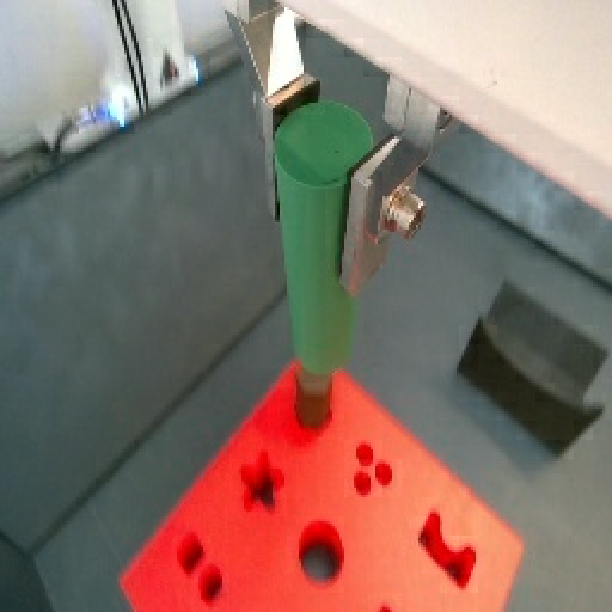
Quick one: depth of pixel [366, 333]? 465 millimetres
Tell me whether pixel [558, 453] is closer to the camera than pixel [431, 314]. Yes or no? yes
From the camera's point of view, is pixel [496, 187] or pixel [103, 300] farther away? pixel [496, 187]
